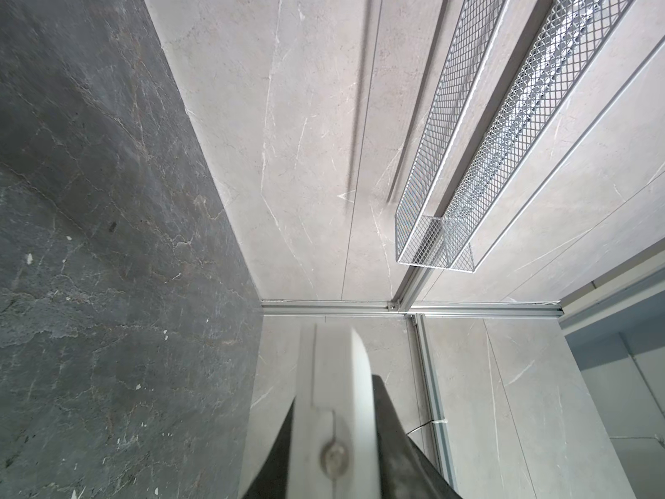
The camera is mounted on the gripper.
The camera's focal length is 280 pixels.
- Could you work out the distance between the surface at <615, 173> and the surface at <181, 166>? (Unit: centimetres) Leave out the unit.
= 65.9
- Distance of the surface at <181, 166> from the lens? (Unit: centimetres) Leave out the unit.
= 32.4
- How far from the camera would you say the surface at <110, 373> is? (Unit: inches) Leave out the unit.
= 9.3
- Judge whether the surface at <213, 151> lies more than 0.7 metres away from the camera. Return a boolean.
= false
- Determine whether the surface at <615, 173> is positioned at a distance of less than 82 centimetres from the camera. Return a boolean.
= true
